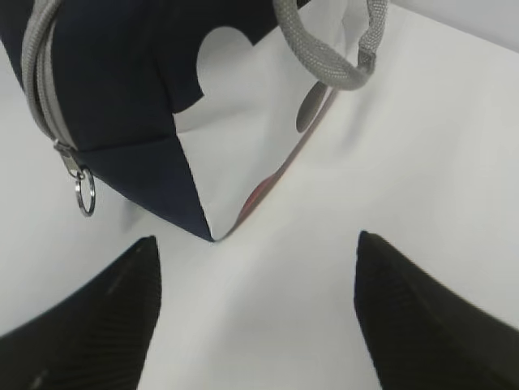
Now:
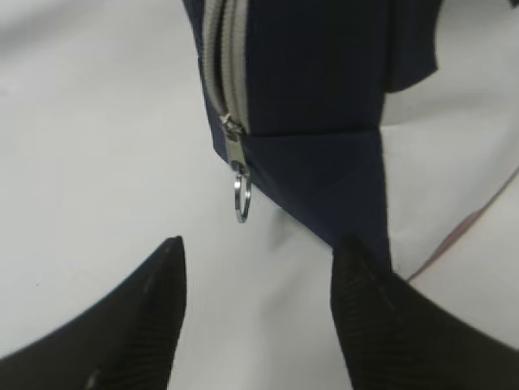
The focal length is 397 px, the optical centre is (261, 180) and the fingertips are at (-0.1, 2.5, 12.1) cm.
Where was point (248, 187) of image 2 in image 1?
[91, 187]
